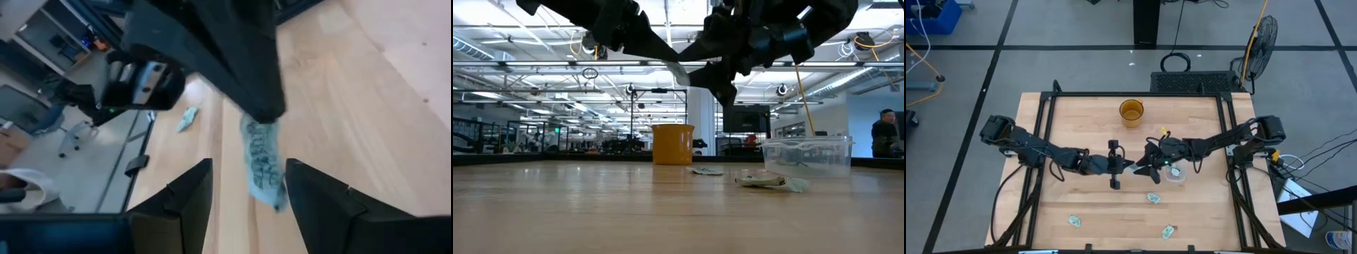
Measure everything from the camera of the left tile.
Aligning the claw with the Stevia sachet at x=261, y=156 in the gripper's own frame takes 0.5 centimetres to the right and 0.8 centimetres up.
